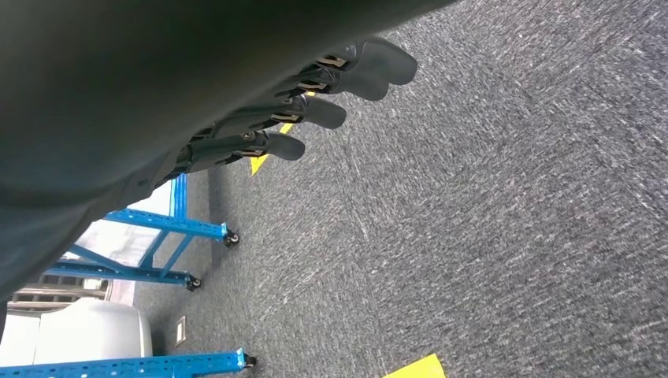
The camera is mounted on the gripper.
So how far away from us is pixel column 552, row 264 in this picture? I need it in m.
about 0.405m
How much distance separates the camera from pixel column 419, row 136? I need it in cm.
about 59.6cm
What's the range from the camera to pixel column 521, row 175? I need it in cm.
about 45.9cm
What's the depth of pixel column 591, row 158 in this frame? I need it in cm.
about 40.7cm
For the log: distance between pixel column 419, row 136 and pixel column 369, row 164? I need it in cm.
about 11.4cm
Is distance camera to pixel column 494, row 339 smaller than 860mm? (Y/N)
Y
